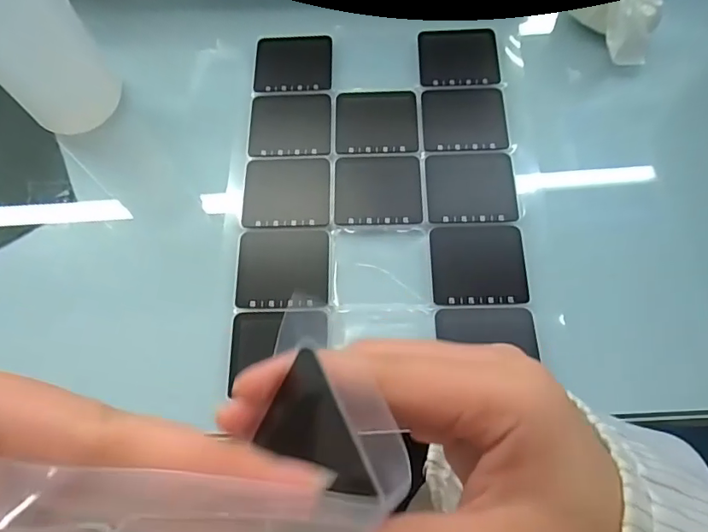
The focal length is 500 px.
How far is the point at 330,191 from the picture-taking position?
12.77 inches

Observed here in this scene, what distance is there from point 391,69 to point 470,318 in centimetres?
18.7

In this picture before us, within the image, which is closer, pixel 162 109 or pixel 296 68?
pixel 296 68

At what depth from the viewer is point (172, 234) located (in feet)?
1.602

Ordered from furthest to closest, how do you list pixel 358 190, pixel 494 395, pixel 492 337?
pixel 358 190, pixel 492 337, pixel 494 395

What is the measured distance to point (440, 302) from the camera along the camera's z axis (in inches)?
11.59

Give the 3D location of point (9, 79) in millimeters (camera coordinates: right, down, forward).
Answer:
(-206, -111, 299)

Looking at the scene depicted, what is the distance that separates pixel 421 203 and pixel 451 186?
0.076ft

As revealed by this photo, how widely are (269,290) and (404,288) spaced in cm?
8.1

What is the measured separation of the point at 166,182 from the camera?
1.555 feet

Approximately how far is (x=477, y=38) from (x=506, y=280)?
18.7 centimetres

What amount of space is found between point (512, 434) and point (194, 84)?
0.430 metres

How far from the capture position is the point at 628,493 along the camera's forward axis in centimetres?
14.0

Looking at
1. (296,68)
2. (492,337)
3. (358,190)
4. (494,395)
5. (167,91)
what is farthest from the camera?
(167,91)

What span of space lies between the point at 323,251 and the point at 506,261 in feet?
0.366

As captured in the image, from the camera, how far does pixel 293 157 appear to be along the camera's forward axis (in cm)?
33.5

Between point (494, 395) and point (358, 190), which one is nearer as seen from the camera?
point (494, 395)

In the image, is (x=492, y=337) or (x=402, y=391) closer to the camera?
(x=402, y=391)

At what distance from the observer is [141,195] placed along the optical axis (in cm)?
46.2

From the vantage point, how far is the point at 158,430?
11.1cm

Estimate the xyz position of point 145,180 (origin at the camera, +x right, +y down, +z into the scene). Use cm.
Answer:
(-19.3, -7.9, 46.2)

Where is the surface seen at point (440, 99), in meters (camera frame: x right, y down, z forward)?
(0.060, -0.115, 0.347)

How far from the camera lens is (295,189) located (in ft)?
1.072
